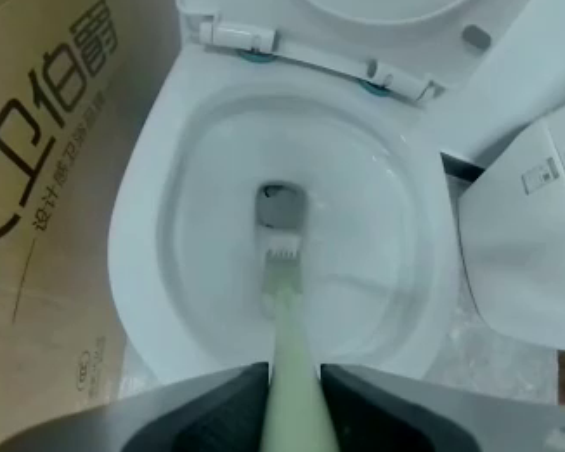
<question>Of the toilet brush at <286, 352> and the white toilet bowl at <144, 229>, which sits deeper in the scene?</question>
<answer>The white toilet bowl.</answer>
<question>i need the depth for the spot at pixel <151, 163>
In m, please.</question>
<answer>0.225 m.</answer>
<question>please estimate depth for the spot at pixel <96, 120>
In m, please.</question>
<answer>0.285 m.</answer>
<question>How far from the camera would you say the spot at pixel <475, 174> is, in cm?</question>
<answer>83.7 cm.</answer>
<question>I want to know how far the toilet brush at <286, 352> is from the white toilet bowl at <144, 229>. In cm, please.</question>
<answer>15.5 cm.</answer>
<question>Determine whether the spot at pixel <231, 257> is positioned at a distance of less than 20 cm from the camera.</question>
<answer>No.</answer>
